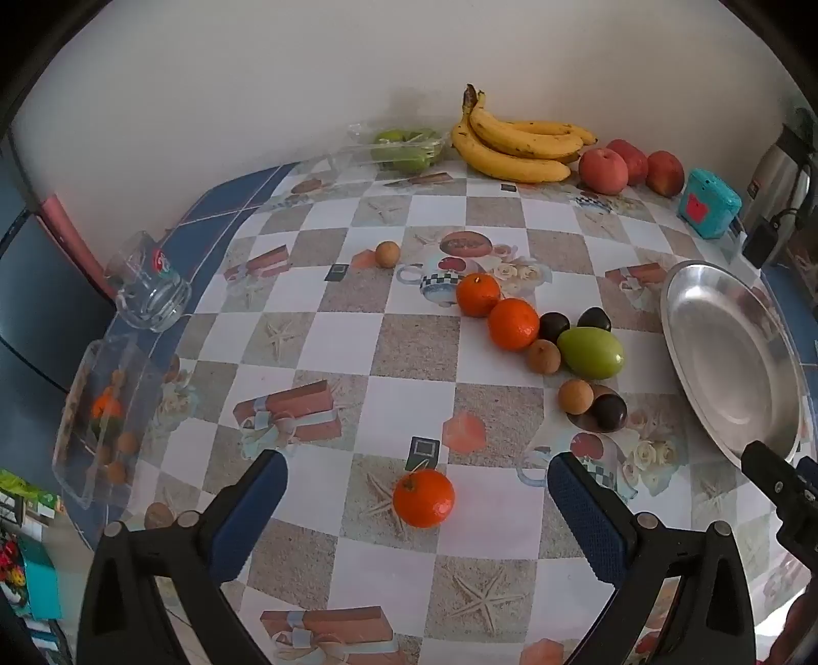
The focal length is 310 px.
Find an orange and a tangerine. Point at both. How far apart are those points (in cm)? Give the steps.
Orange: pixel (424, 495), depth ~ 16.6 cm
Tangerine: pixel (478, 292), depth ~ 24.1 cm
Offset in the image plane ~ 13.8 cm
Depth offset = 24.1 - 16.6 = 7.5 cm
Total distance = sqrt(offset in the image plane**2 + depth offset**2) = sqrt(13.8**2 + 7.5**2) = 15.7 cm
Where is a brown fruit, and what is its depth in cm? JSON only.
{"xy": [575, 396], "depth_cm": 19.7}
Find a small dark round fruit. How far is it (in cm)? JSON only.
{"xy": [555, 324], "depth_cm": 22.7}
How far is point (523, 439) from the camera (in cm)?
20.5
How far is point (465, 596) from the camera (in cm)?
15.7
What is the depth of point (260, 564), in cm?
17.6
